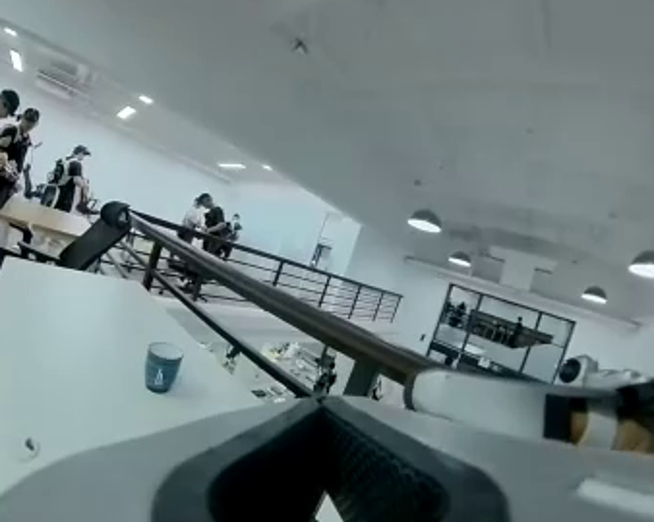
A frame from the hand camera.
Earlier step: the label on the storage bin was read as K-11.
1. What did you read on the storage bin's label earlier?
The storage bin's label read K-11.
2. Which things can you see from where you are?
I can see a cup, a white tabletop, dark railings, people, hanging lamps, ceiling lights and a large framed window.
3. Between the cup at <165, 368> and pixel <155, 86>, which is further from where the shot was taken?
pixel <155, 86>
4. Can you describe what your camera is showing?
A tilted view of a bright white indoor space with a cup on a white surface, a dark railing, and several people in the background.
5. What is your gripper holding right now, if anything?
Nothing that can be seen.
6. What distance is pixel <196, 31> from the camera at in meters?
around 2.31m
